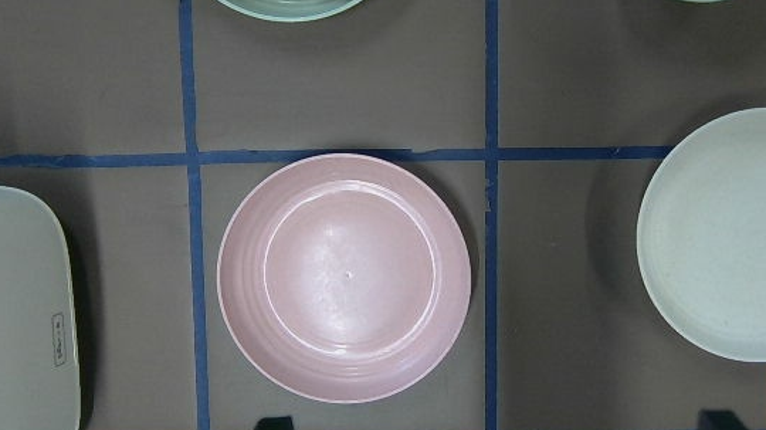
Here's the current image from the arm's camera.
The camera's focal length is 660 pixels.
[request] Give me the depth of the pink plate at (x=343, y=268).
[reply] ~54.5 cm.
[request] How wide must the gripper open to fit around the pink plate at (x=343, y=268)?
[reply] ~20.6 cm.
